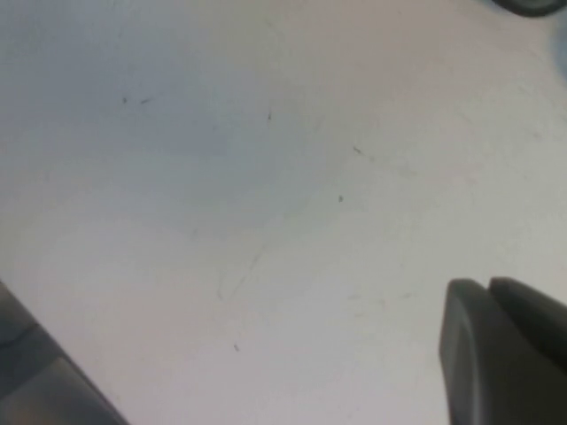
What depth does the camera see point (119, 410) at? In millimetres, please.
298
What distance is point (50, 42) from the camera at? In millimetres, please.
306
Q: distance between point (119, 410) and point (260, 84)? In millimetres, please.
193
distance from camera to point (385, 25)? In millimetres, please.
268
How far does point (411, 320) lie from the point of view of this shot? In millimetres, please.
262
